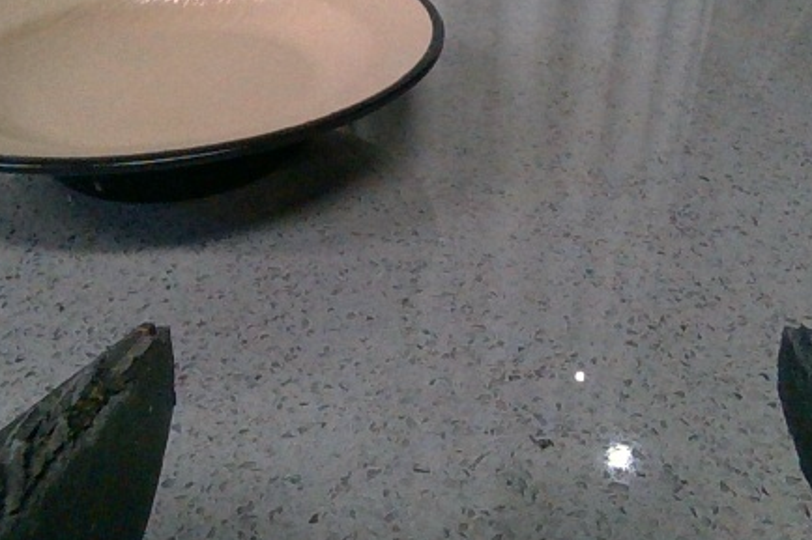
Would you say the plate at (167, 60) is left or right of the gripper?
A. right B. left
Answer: B.
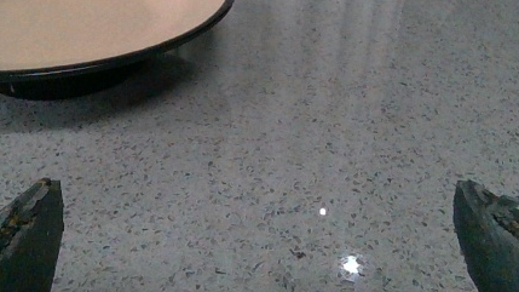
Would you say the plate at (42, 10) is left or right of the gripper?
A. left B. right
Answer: A.
